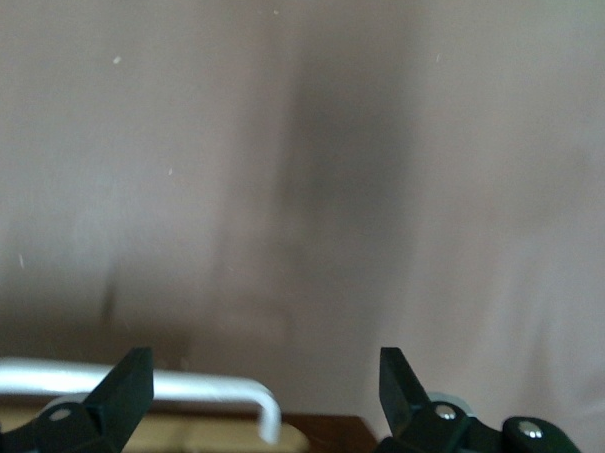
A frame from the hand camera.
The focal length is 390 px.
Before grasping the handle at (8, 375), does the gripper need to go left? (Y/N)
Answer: Y
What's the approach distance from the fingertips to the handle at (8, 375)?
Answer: 0.039 m
